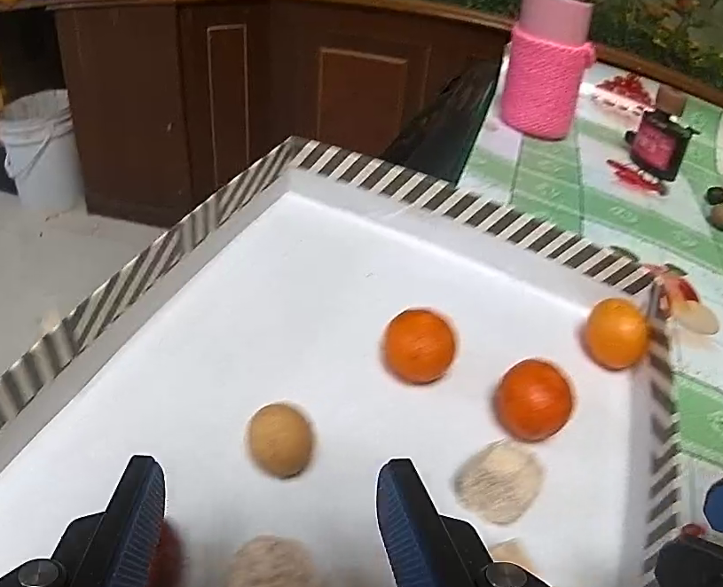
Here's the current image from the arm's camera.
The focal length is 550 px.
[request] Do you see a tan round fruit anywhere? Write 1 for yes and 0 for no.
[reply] 1
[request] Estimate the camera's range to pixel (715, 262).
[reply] roughly 15.1 in
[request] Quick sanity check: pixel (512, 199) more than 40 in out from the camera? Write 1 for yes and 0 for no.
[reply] 0
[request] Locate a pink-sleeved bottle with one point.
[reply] (548, 48)
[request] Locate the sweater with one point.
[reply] no sweater in view
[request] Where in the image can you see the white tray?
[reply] (365, 243)
